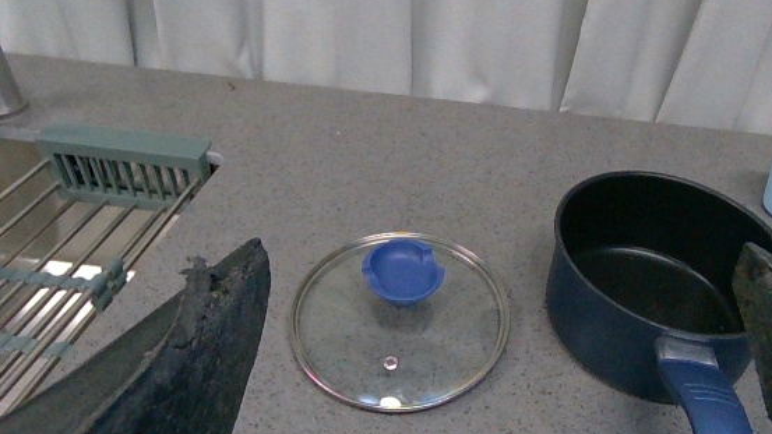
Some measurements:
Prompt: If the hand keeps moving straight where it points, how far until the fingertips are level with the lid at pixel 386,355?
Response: 0.200 m

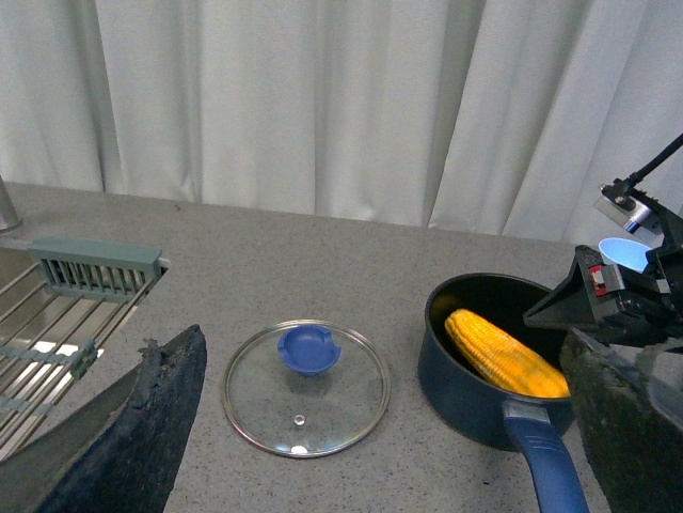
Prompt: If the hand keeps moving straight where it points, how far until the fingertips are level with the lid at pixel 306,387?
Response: 0.233 m

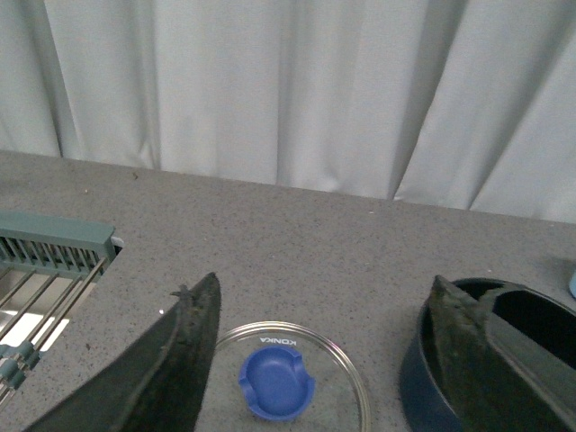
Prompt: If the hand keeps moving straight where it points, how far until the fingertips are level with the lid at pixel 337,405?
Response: 0.116 m

